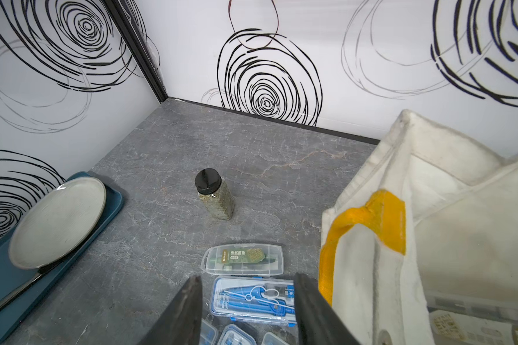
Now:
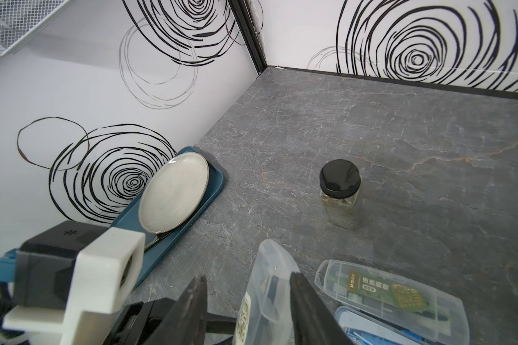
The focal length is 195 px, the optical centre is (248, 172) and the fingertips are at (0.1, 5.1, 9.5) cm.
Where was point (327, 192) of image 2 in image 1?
[201, 191]
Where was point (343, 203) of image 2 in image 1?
[213, 198]
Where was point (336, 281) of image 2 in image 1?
[215, 261]
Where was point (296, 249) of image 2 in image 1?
[189, 244]
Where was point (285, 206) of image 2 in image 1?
[181, 213]
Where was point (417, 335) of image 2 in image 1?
[260, 276]
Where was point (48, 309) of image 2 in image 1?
out of view
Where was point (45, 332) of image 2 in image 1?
out of view
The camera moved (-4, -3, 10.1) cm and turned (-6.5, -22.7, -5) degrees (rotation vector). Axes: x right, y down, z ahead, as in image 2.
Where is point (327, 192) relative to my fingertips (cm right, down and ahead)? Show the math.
In image 1: (201, 191)
Lens distortion: small
With the camera's turn undone = (201, 191) rotated by (6.5, 22.7, 5) degrees = (279, 168)
Shift in x = 279 - 327 = -48 px
Pixels from centre = 279 - 248 = 31 px
Depth = (focal length × move right - pixels from centre × move ahead) / shift = (195 × (-4) - 31 × 10.1) / (-48) = (-780 - 313.1) / (-48) = -1093.1 / (-48) = 22.8 cm
Right of the camera ≈ 9.3 cm
Down from the camera ≈ 2.2 cm
From the fingertips = (right, down, depth) - fingertips = (9.3, 2.2, 22.8) - (0.1, 5.1, 9.5) = (9.2, -2.9, 13.3) cm
Would the fingertips close on that exact spot? no
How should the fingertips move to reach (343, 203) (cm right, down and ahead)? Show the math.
In image 1: (213, 198)
Lens distortion: small
With the camera's turn undone = (213, 198) rotated by (6.5, 22.7, 5) degrees = (290, 176)
Shift in x = 290 - 343 = -53 px
Pixels from centre = 290 - 248 = 42 px
Depth = (focal length × move right - pixels from centre × move ahead) / shift = (195 × (-4) - 42 × 10.1) / (-53) = (-780 - 424.2) / (-53) = -1204.2 / (-53) = 22.7 cm
Right of the camera ≈ 11.1 cm
Down from the camera ≈ 3.4 cm
From the fingertips = (right, down, depth) - fingertips = (11.1, 3.4, 22.7) - (0.1, 5.1, 9.5) = (11.0, -1.7, 13.2) cm
Would the fingertips close on that exact spot? no
